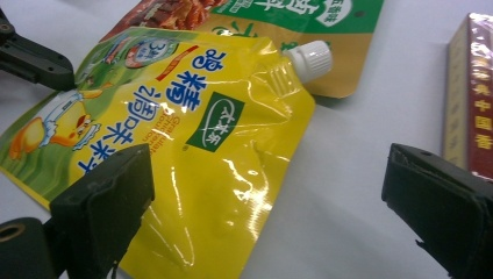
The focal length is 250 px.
If something were placed exactly halfway between the yellow spouted pouch @ 198,94 and the white screw cap @ 311,56, would it appear to the right of the yellow spouted pouch @ 198,94?
yes
To place a cup beside the white screw cap @ 311,56 on the side away from the yellow spouted pouch @ 198,94, should it go left or right of the white screw cap @ 311,56 in the image?
right
